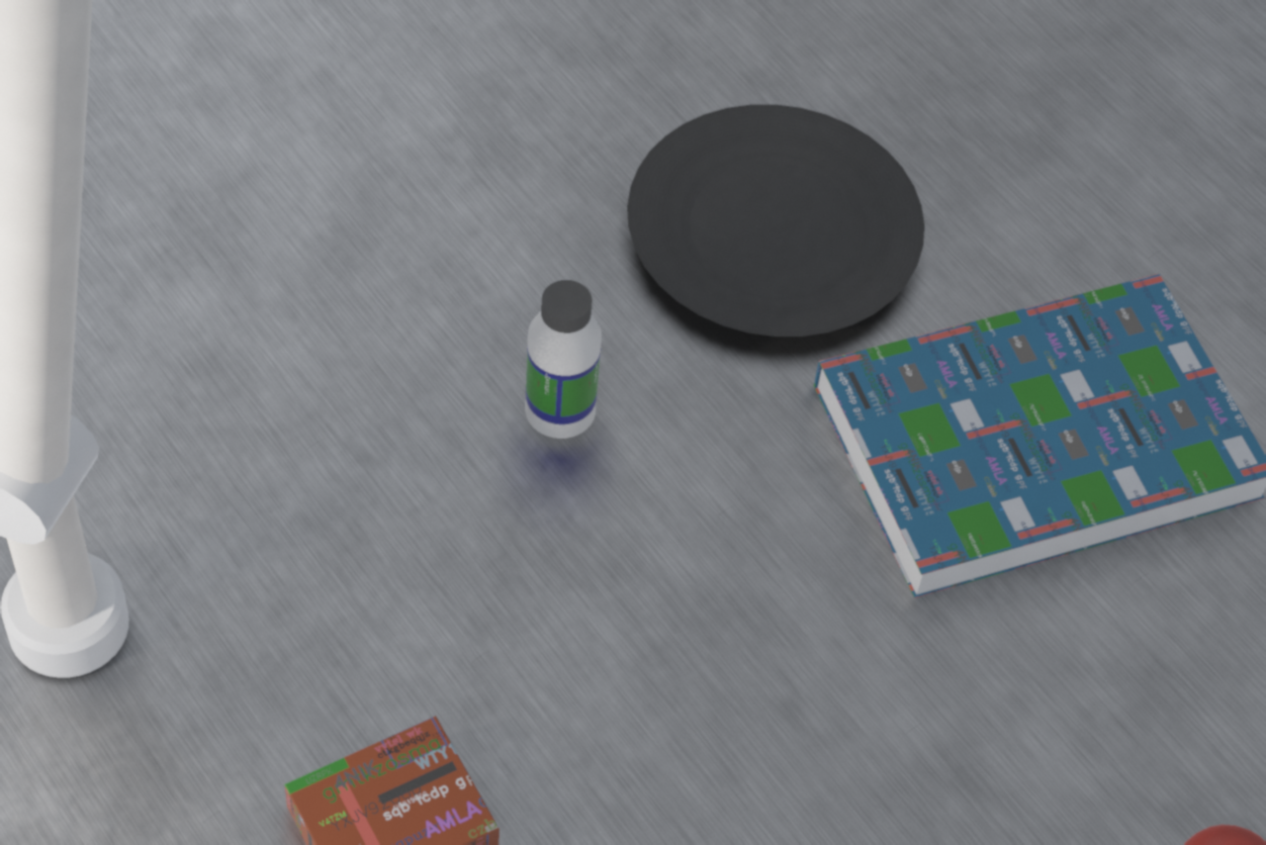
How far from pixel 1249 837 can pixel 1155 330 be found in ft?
1.194

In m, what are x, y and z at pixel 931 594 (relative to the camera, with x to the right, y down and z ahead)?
(0.180, 0.104, 1.486)

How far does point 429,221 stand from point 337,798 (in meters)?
0.436

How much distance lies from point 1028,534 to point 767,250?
0.274 meters

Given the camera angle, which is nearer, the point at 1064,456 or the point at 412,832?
the point at 412,832

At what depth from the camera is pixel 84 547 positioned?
1364 millimetres

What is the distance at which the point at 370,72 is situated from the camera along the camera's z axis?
1698 mm

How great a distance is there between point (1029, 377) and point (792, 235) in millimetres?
192

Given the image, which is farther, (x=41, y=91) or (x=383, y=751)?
(x=383, y=751)

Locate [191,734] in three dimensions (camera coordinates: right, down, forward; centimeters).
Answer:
(-25.2, 17.8, 140.4)

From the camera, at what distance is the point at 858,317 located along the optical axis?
5.194ft

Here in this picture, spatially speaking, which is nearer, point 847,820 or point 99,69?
point 847,820

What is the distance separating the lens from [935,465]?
4.939 feet

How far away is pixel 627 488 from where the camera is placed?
59.70 inches

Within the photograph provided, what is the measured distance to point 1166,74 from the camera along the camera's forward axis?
1.740 meters

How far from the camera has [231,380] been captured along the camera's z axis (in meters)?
1.545

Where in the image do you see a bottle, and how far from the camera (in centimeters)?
(563, 361), 146.9 centimeters

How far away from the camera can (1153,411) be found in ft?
5.048
